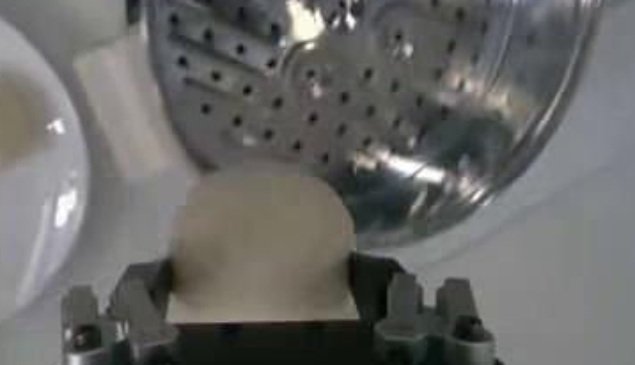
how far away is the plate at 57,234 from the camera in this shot I'd say 19.9 in.
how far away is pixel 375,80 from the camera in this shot I'd say 16.9 in.
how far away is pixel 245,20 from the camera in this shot I'd say 15.0 in.
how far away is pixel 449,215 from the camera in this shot I'd say 15.7 in.
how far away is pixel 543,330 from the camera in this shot I'd say 24.5 in.
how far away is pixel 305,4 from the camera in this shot I'd say 15.5 in.
